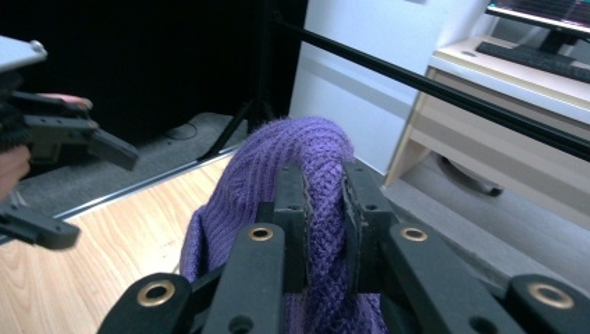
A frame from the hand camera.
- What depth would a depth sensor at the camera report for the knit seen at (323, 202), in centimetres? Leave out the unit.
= 9
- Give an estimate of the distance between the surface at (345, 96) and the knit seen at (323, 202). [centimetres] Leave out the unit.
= 156
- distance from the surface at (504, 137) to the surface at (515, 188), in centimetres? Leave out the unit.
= 22
